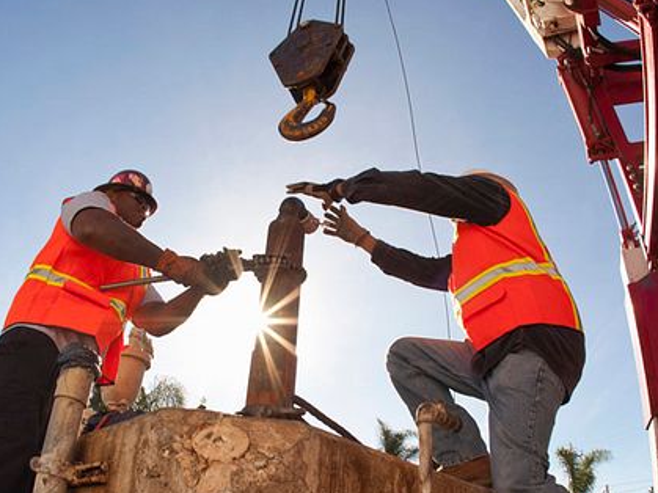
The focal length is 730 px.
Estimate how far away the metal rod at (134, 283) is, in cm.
299.0
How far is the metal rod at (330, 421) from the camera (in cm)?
309.2
